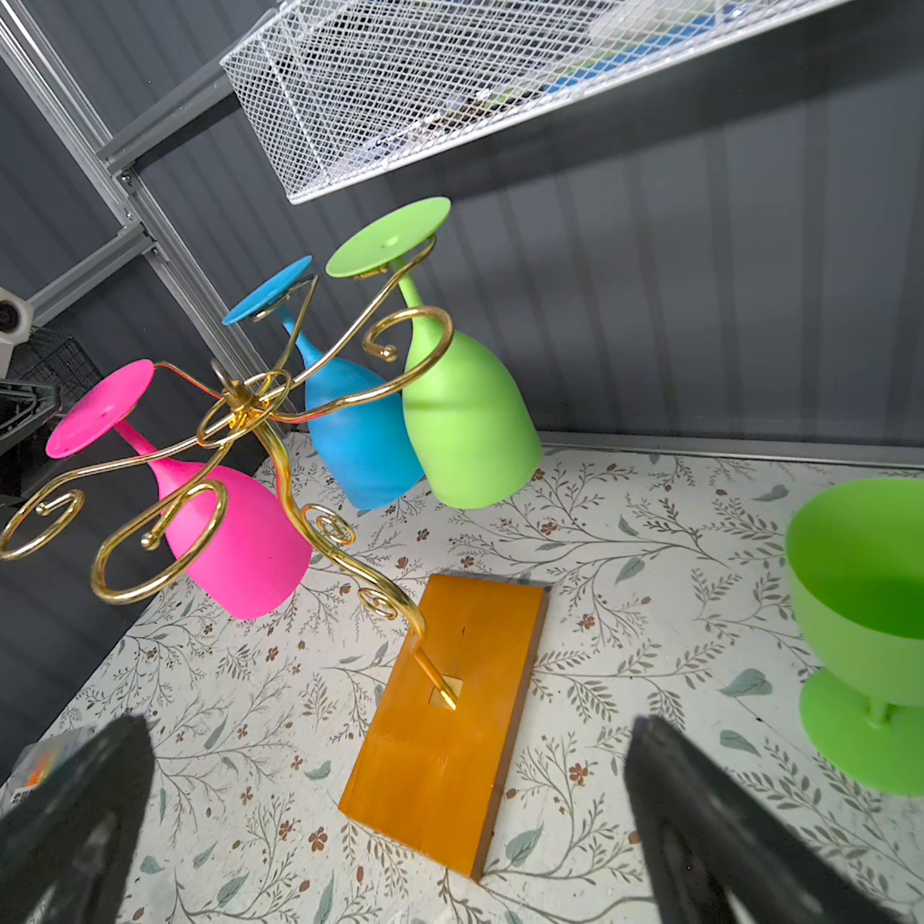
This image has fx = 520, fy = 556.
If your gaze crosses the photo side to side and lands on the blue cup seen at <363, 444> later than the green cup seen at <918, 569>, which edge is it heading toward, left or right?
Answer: Left
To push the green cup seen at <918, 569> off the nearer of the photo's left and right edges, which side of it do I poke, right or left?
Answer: Left
